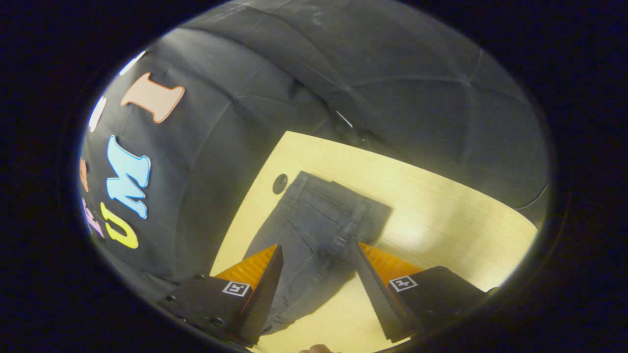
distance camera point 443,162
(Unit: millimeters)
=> approx. 429mm
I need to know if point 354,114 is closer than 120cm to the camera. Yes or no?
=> yes
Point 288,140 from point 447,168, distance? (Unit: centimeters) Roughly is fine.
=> approx. 59cm
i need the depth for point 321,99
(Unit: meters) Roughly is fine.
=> approx. 0.58m
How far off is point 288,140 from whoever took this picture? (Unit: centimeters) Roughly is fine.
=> approx. 45cm
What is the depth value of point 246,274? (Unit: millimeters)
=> approx. 83mm
